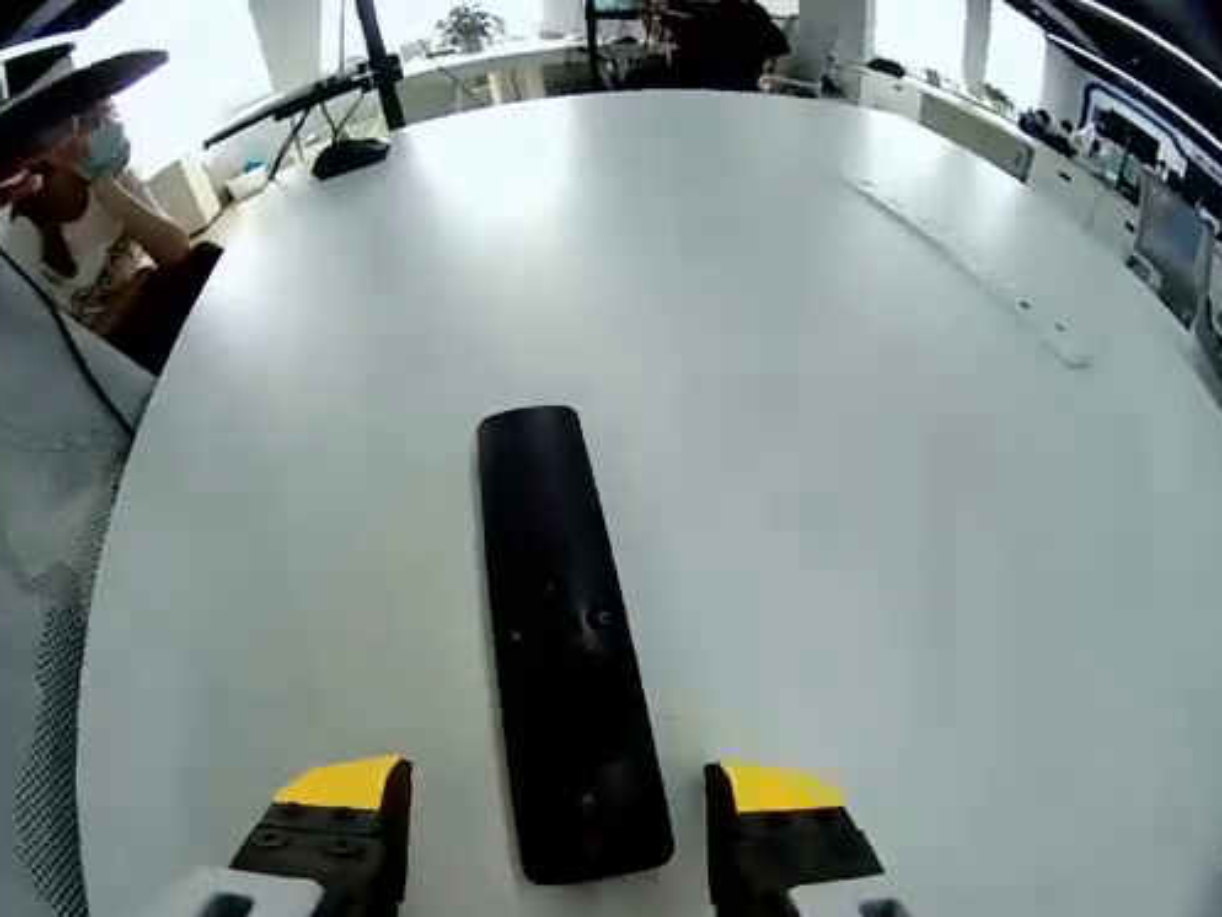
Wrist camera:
The true width of the long black remote @ (588, 795) is 3.6 centimetres.
